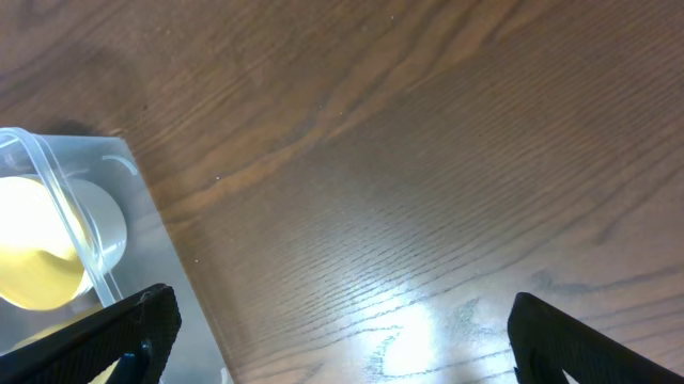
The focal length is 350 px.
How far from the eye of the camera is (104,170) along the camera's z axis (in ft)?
1.043

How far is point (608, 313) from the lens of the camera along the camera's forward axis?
277mm

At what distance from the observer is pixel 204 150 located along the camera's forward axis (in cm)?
31.6

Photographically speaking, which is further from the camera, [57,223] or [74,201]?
[57,223]

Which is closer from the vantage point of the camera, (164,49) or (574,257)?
(574,257)

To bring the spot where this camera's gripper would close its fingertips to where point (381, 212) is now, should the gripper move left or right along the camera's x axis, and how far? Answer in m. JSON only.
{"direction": "right", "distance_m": 0.036}

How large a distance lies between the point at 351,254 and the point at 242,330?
140mm

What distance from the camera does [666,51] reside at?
0.239m

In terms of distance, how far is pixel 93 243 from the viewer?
240 mm

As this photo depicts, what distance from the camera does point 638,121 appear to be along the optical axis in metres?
0.249

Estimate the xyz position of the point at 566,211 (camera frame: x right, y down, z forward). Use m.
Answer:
(0.179, 0.017, 0.269)

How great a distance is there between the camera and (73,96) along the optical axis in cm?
33.0

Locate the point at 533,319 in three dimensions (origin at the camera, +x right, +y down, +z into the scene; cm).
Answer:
(4.6, 3.1, 8.1)

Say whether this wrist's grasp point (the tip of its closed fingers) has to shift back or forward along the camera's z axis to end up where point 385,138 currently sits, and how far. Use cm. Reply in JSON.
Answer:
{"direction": "forward", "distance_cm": 19.0}

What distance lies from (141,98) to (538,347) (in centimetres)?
35.1

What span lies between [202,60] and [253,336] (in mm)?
265

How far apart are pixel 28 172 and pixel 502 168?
383 mm

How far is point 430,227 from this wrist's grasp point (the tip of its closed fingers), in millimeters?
211

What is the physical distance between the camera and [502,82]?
10.29 inches

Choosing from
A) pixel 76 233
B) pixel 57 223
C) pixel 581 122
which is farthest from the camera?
pixel 57 223

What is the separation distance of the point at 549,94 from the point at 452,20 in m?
0.091

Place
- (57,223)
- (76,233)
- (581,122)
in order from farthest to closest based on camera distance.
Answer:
(57,223) → (581,122) → (76,233)

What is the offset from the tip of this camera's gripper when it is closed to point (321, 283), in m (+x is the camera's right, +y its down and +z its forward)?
(-0.016, 0.050, 0.224)

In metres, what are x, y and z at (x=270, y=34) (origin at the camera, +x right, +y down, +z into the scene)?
(-0.056, -0.129, 0.286)

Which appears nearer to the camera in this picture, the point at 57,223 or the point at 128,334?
the point at 128,334

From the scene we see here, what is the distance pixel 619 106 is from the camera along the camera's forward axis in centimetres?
25.0

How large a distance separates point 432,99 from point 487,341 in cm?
21.3
